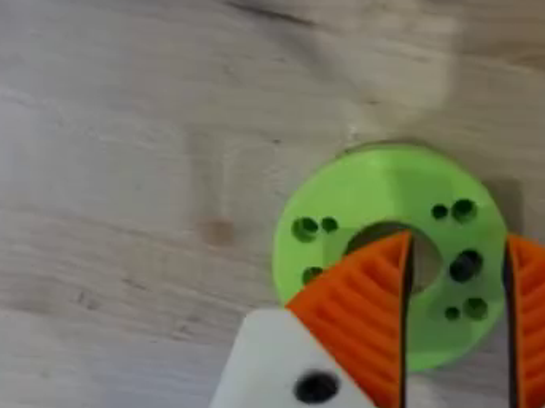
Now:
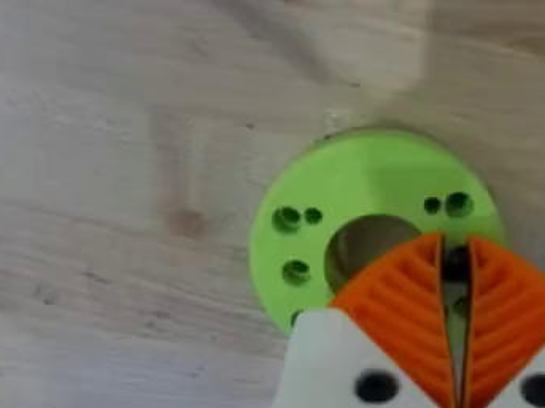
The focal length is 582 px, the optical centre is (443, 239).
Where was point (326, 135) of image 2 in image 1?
[345, 149]
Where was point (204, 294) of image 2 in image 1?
[232, 299]
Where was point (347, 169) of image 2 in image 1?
[365, 179]
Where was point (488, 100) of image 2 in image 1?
[497, 114]
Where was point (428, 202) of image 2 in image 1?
[435, 209]
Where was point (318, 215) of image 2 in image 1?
[334, 223]
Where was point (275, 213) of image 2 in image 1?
[295, 222]
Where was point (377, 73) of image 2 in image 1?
[393, 91]
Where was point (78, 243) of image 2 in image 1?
[118, 252]
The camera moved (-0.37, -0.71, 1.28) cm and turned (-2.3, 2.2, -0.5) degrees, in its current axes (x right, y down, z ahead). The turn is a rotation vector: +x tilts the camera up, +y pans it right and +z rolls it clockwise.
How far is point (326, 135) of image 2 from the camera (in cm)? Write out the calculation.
Same point in image 1: (345, 149)
Lens distortion: small
With the camera's turn undone = (345, 149) rotated by (2.3, -2.2, 0.5) degrees = (322, 123)
Shift in y = 123 - 135 = -12 px
Pixels from centre = 123 - 239 = -116 px
Depth = (focal length * move down - pixels from centre * move ahead) / shift = (582 * (-0.71) - (-116) * 1.28) / (-12) = (-413.22 - (-148.48)) / (-12) = -264.74 / (-12) = 22.1 cm
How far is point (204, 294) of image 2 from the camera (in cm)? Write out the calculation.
Same point in image 1: (232, 299)
Lens distortion: small
With the camera's turn undone = (232, 299) rotated by (2.3, -2.2, 0.5) degrees = (207, 274)
Shift in y = 274 - 294 = -20 px
Pixels from centre = 274 - 239 = 35 px
Depth = (focal length * move down - pixels from centre * move ahead) / shift = (582 * (-0.71) - 35 * 1.28) / (-20) = (-413.22 - 44.8) / (-20) = -458.02 / (-20) = 22.9 cm
